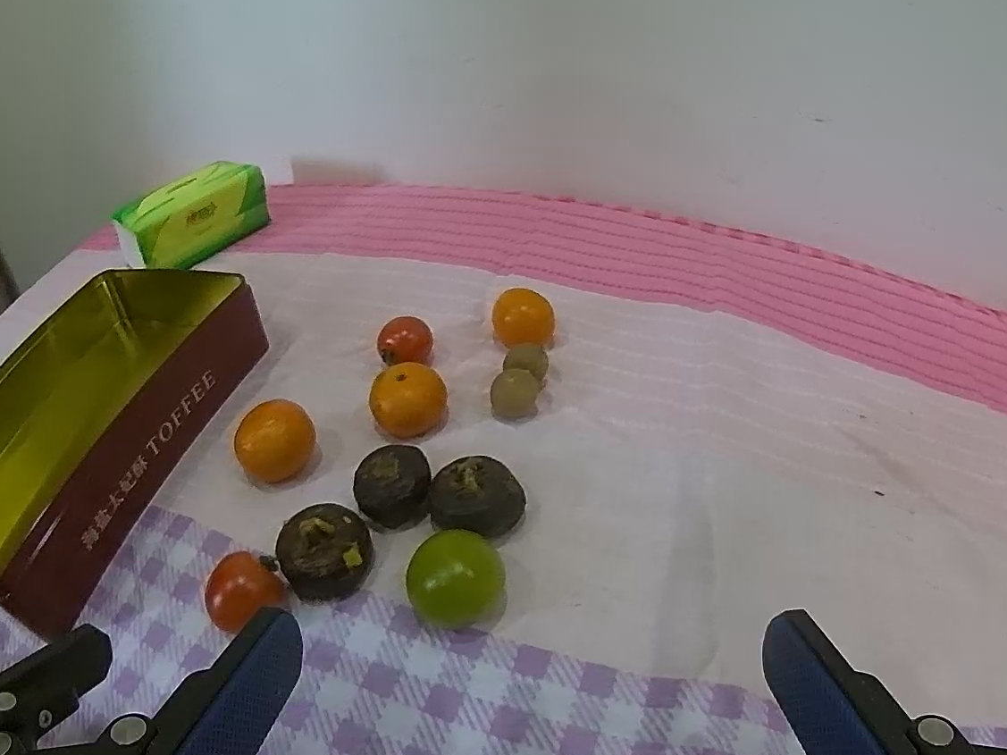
Q: Suppose a caption reads 'the green fruit at (457, 570) appears on the right side of the green tissue pack'. Is the caption correct?
A: Yes
Q: A vertical line sweeps across the photo from left to right. Which does it reach last, the green tissue pack or the green fruit at (457, 570)?
A: The green fruit
Q: Suppose I mirror this picture across its horizontal axis. Would the cloth at (769, 424) then appear on the left or right?
A: Right
Q: A horizontal line sweeps down the photo from the top edge. Which of the green fruit at (457, 570) or the green tissue pack does it touch first?
A: The green tissue pack
Q: Which direction, right or left, would you tug the cloth at (769, 424) to get it farther from the middle of the image?
A: Right
Q: With view-space z negative in front of the camera, would the green tissue pack or the green fruit at (457, 570) have a z of smaller magnitude? Answer the green fruit at (457, 570) or the green tissue pack.
A: The green fruit
